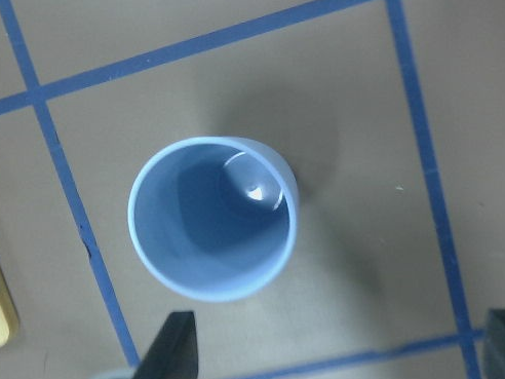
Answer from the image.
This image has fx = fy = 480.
range to the cup: 12.4 inches.
in-hand camera vertical offset from the gripper's centerline to the cup: Up 0.2 inches.
left or right from the jaws to the cup: Left.
